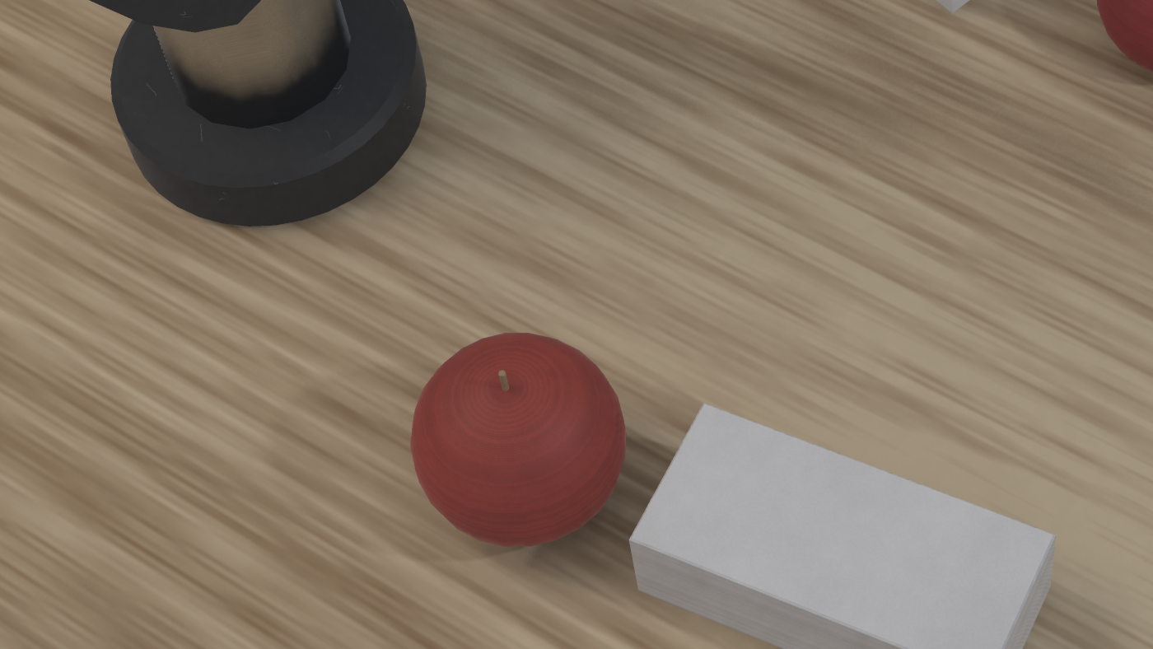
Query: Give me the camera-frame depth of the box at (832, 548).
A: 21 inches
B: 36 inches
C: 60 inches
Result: B: 36 inches
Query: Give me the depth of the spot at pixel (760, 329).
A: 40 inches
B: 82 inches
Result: A: 40 inches
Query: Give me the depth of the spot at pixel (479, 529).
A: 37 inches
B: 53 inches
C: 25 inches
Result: A: 37 inches
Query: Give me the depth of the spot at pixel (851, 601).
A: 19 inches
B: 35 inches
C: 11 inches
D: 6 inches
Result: B: 35 inches
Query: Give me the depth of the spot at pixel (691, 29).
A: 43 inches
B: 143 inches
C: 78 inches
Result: A: 43 inches
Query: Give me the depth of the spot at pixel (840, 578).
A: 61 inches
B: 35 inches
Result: B: 35 inches
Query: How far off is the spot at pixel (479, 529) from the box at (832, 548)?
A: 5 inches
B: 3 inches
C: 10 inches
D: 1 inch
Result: A: 5 inches
